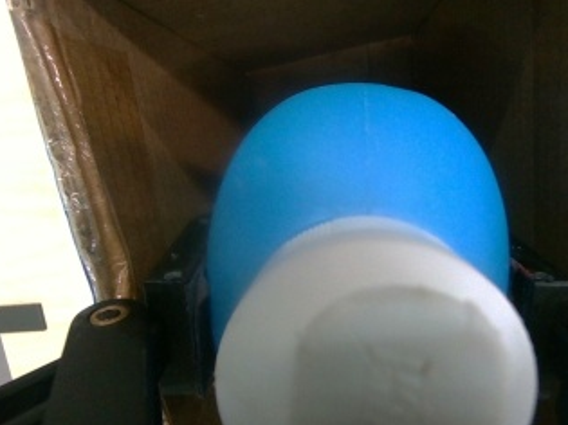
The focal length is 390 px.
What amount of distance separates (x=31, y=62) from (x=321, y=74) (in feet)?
0.55

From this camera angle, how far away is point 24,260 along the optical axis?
0.29m

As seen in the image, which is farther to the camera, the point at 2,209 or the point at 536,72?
the point at 2,209

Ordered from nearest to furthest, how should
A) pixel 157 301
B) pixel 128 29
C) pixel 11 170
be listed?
1. pixel 157 301
2. pixel 128 29
3. pixel 11 170

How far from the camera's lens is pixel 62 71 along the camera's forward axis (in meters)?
0.07

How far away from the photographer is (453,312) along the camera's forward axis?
0.05 m

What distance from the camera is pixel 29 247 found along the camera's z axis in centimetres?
28.9

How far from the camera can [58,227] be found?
28.2cm

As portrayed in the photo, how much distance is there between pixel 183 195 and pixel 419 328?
69 millimetres

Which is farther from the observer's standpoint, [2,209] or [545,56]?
[2,209]

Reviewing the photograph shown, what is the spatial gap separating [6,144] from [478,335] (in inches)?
12.54

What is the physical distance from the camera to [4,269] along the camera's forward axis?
29.6 centimetres

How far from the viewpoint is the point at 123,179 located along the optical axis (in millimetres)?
85

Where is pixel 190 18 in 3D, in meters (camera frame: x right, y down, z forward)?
(-0.027, -0.055, 0.112)

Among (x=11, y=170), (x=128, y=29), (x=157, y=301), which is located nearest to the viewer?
(x=157, y=301)

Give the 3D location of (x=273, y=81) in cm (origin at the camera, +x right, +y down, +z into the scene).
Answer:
(-0.6, -7.3, 22.0)

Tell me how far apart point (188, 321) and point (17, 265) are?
0.943 ft

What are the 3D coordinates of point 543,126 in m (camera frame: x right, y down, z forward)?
(0.056, -0.019, 0.082)

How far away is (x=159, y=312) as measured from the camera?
70 mm

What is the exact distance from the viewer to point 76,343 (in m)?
0.06

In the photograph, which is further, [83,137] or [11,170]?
[11,170]
